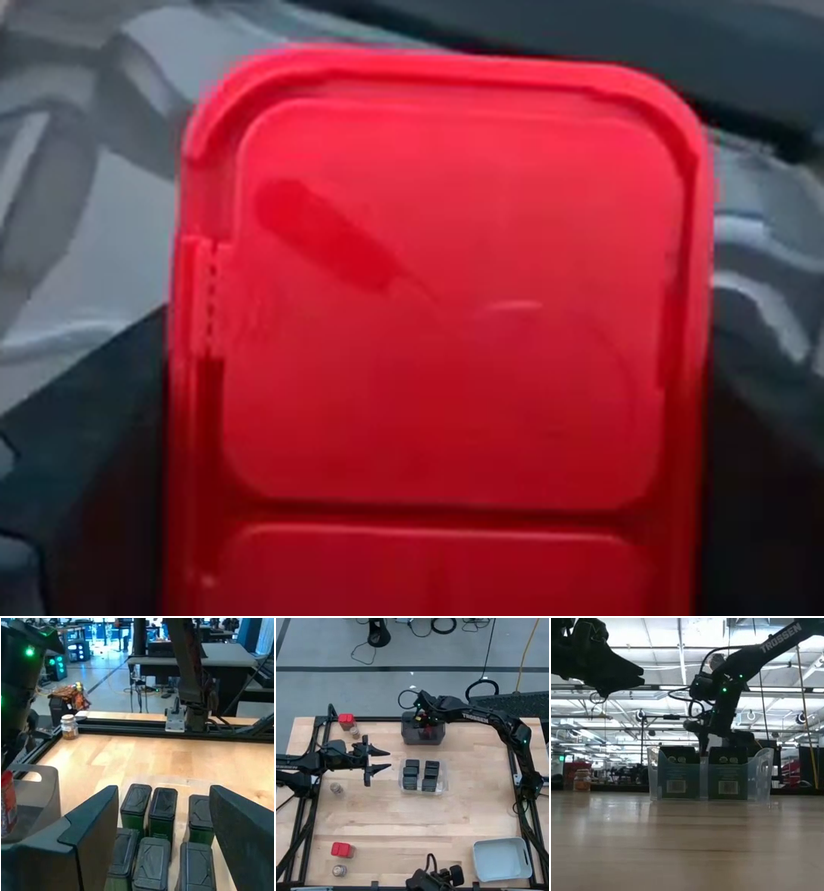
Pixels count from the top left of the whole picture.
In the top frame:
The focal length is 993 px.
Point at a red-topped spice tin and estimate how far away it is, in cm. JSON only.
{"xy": [449, 335], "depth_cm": 8.3}
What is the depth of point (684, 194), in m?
0.084
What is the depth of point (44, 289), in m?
0.200
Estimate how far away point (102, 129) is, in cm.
20.0
